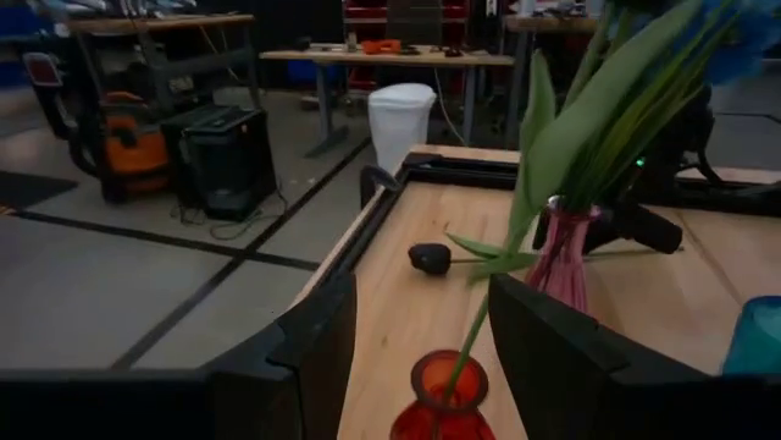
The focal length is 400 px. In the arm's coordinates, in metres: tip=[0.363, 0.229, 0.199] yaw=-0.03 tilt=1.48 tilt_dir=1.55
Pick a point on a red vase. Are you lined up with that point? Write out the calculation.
Red vase: pixel (438, 390)
Where the gripper would land if it went straight down: below the image
Offset right in the image ~ 0.007 m
Offset up in the image ~ 0.044 m
Image right, in the arm's axes = (cos(yaw), sin(yaw)) = (cos(-0.03), sin(-0.03)) = (1.000, -0.030)
Image up, in the arm's axes = (-sin(yaw), cos(yaw)) = (0.030, 1.000)
Move = offset right * image right + offset up * image up = 0.007 * (1.000, -0.030) + 0.044 * (0.030, 1.000) = (0.008, 0.044) m
Goal = tip + move = (0.363, 0.229) + (0.008, 0.044) = (0.371, 0.273) m
Length of the move = sqrt(0.008**2 + 0.044**2) = 0.045 m
Lined up (within 0.02 m)? 0.045 >= 0.02, so no
